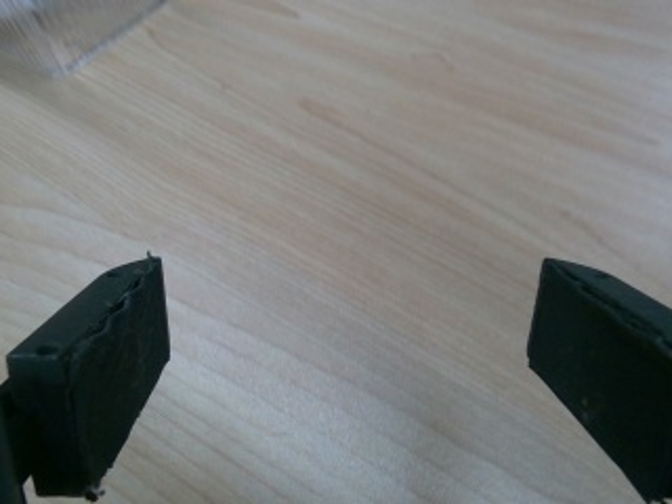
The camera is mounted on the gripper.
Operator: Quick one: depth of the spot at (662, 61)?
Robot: 232 mm
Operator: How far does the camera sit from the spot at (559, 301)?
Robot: 89 mm
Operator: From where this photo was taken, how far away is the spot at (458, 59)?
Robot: 224 mm
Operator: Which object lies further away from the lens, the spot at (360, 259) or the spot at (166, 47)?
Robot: the spot at (166, 47)
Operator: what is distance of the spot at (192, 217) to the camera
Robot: 169 mm
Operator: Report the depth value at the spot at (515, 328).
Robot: 155 mm
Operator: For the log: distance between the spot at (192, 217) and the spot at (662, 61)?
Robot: 237 mm
